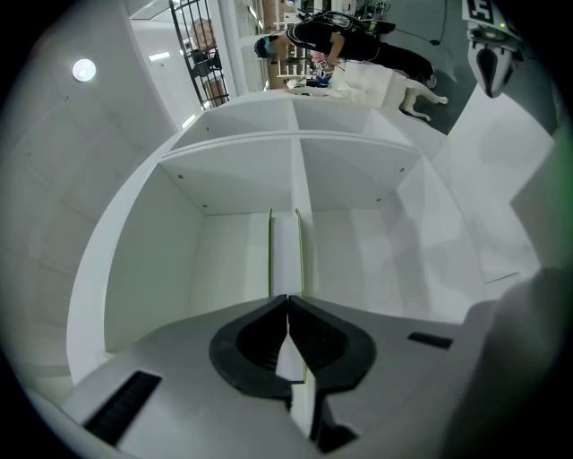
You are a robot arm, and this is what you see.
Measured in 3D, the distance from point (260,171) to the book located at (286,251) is 0.23 m.
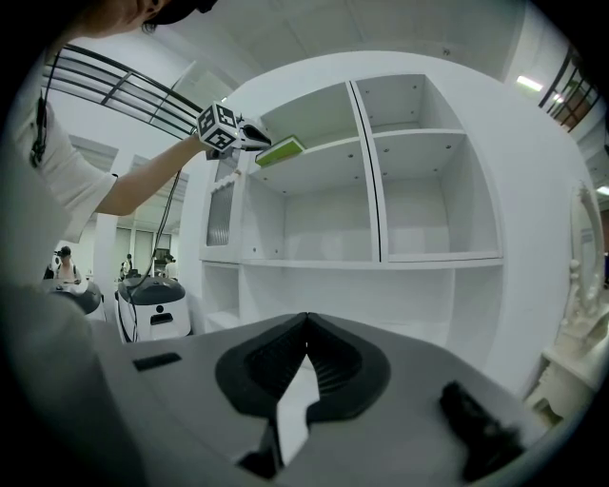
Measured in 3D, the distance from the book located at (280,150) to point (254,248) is 0.34 m.
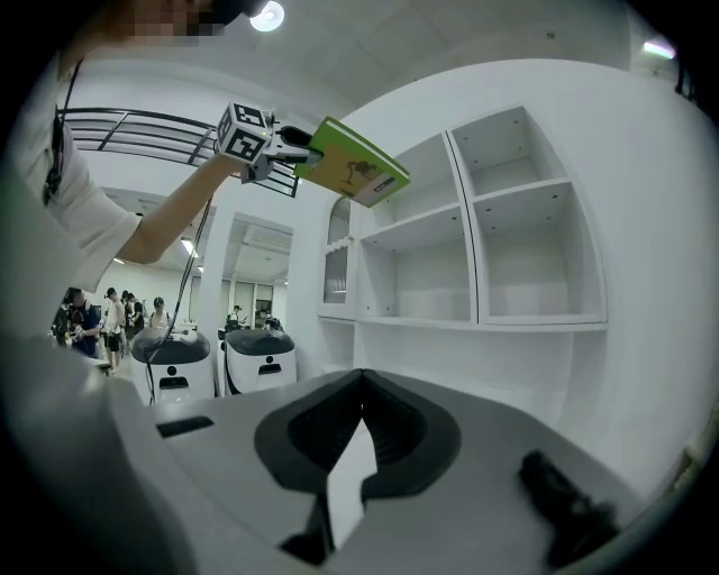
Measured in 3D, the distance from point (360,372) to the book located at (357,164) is 0.40 m.
